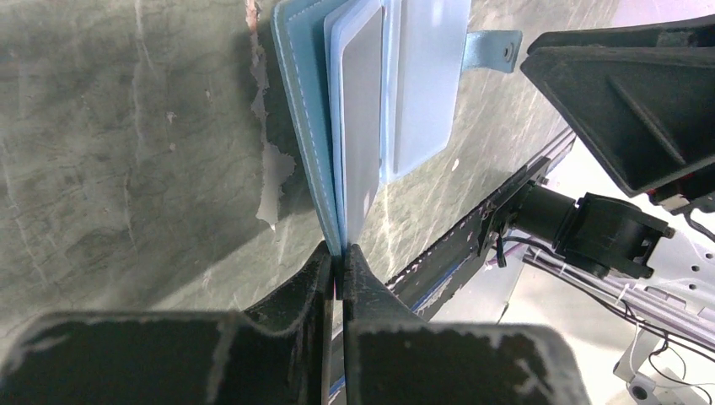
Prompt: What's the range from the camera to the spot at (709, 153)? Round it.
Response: I'd say 15 cm.

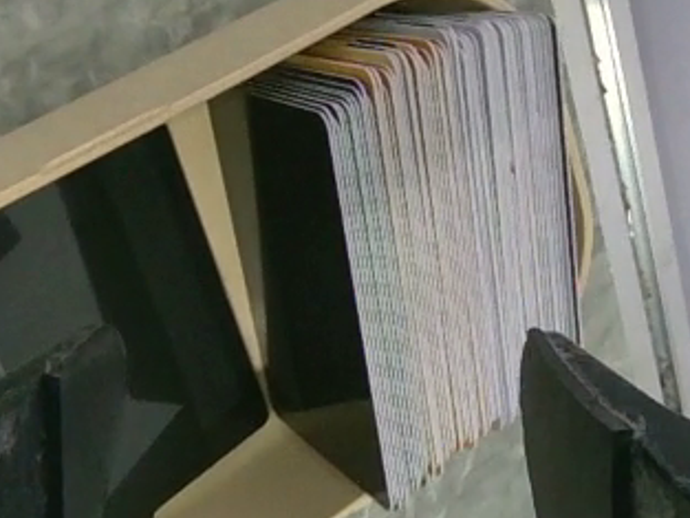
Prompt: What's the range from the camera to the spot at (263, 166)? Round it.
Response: I'd say 20 cm.

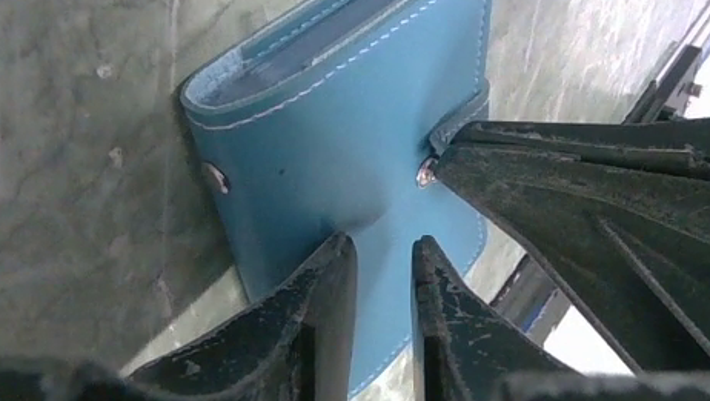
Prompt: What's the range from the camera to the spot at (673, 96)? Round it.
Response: I'd say 45 cm.

